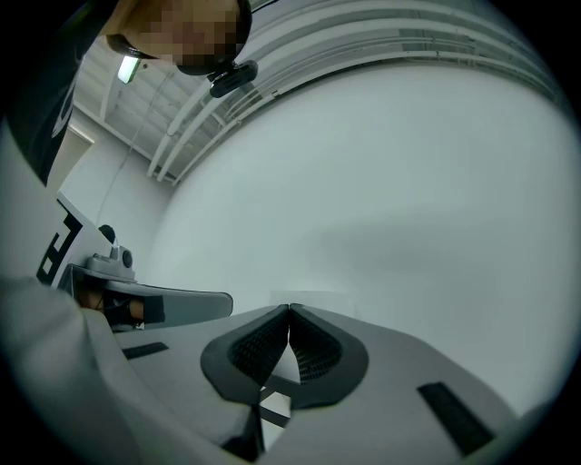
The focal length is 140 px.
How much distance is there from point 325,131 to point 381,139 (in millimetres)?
224

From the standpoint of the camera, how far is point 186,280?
0.536 meters

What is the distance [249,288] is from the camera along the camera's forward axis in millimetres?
336

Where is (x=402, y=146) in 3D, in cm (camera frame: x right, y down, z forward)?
(29.6, -22.9, 27.0)

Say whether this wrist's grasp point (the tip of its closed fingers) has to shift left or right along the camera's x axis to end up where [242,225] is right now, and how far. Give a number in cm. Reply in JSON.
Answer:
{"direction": "left", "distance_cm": 15.9}

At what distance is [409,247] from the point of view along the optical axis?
19.8cm

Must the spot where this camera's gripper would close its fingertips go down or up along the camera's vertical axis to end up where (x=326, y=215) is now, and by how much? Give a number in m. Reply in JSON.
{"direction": "up", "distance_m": 0.092}

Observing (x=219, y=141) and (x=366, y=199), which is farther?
(x=219, y=141)

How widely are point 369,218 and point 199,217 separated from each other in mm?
829

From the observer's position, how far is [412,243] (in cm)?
19.8

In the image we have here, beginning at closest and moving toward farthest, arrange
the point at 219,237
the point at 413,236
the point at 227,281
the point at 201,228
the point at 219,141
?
the point at 413,236, the point at 227,281, the point at 219,237, the point at 201,228, the point at 219,141

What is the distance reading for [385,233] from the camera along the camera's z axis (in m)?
0.229

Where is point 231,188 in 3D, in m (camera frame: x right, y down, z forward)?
(-0.289, -0.215, 0.618)

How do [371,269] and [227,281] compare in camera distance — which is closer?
[371,269]

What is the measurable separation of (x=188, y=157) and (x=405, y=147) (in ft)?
6.910

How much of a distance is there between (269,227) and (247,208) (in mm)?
155

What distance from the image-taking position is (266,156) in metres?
0.577

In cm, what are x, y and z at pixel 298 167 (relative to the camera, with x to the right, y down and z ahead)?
(2.2, -21.6, 42.9)

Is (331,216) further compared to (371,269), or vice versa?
(331,216)

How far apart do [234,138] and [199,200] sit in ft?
2.052

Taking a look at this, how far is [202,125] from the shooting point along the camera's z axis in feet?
3.385

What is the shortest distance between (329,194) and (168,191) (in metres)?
2.438

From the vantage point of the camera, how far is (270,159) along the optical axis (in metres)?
0.547

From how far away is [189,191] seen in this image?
1.080 meters

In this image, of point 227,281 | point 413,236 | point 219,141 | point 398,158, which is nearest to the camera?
point 413,236

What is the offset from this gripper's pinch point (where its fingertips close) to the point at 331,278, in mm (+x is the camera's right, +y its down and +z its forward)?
(84, 34, 142)

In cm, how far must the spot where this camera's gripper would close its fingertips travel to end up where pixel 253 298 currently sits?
25.2
